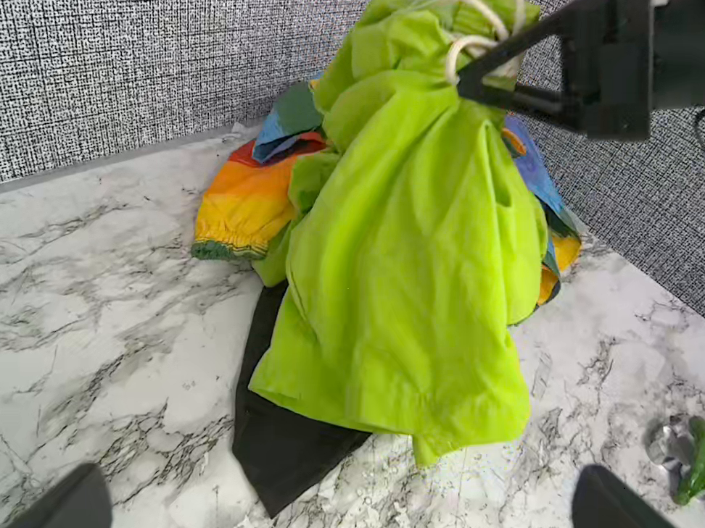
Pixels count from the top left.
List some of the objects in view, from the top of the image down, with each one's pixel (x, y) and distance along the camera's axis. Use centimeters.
- multicolored cloth: [247, 205]; 48.4 cm
- black cloth: [283, 453]; 36.2 cm

